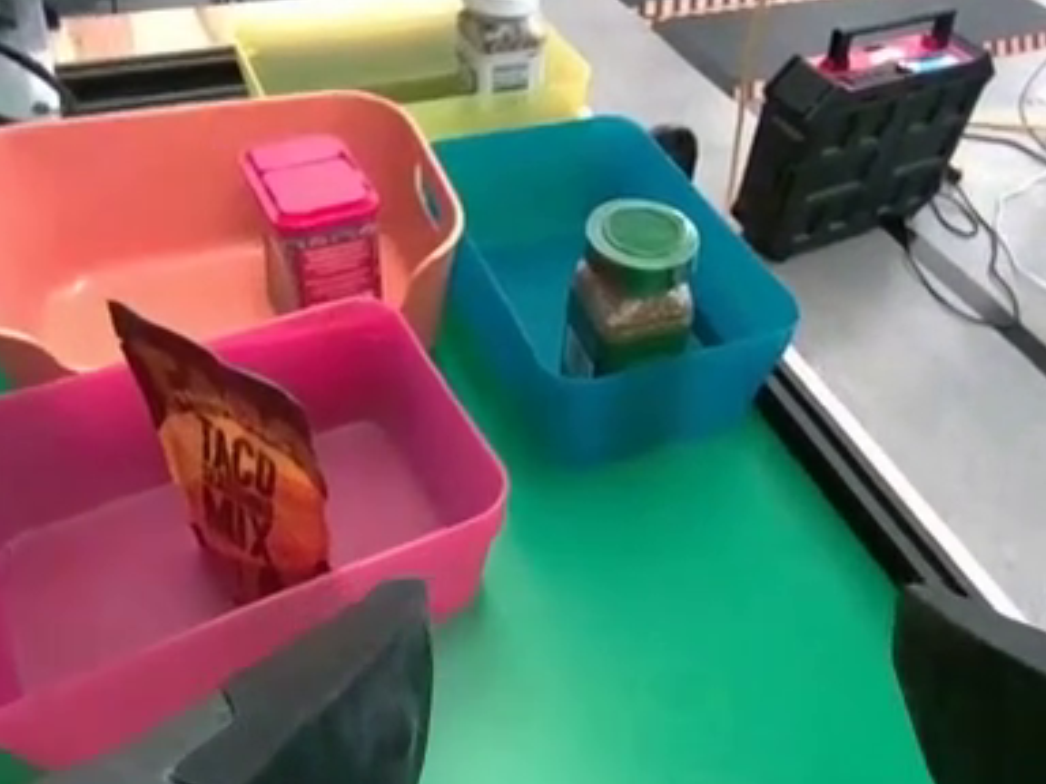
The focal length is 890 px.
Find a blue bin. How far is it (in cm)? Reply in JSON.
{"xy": [537, 172], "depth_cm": 49.7}
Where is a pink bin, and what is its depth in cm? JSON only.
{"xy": [77, 627], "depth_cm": 33.1}
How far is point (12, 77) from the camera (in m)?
0.527
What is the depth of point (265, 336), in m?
0.356
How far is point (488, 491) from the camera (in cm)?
33.1
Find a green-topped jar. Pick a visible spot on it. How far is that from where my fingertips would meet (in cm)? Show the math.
Where the fingertips would meet: at (673, 616), depth: about 10.9 cm
Green-topped jar: at (627, 314), depth: about 35.6 cm
Forward = object depth - fingertip depth = 35.6 - 10.9 = 24.7 cm
Right of the fingertips: about 0.6 cm
Down from the fingertips: about -7.9 cm
Straight-line distance = sqrt(forward^2 + right^2 + down^2) = sqrt(24.7^2 + 0.6^2 + (-7.9)^2) = 25.9 cm
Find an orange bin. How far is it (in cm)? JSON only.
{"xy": [96, 210], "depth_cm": 43.8}
